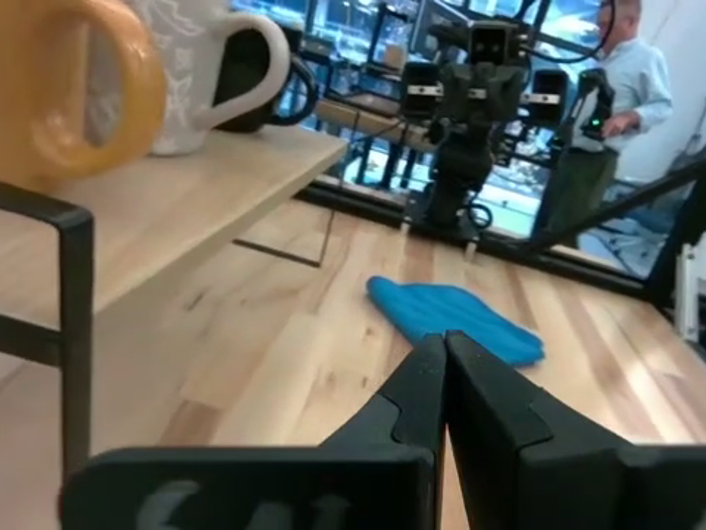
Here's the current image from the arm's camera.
Question: Check if pixel (86, 165) is closer to camera than pixel (278, 30).
Answer: yes

Question: Estimate depth: pixel (52, 159). I need it in cm. A rough figure will do.
Answer: 19 cm or so.

Question: Where along the depth axis is pixel (480, 452), counting from the camera? I need it in cm. A rough figure will do.
Answer: 7 cm, roughly.

Question: Please verify whether the lens is less than 9.5 cm from pixel (562, 442).
Answer: yes

Question: How far is pixel (649, 304) from where the picture was taken? I need it in cm. A rough figure will do.
Answer: Estimated at 72 cm.

Question: Range to pixel (233, 357)? I need it in cm. A rough figure will do.
Answer: Roughly 38 cm.

Question: Say how far pixel (649, 304) is from pixel (480, 452). I need it in cm. A rough figure will do.
Answer: I'd say 79 cm.

Question: Pixel (562, 442) from pixel (233, 357), distance? I need it in cm. A rough figure will do.
Answer: ~34 cm

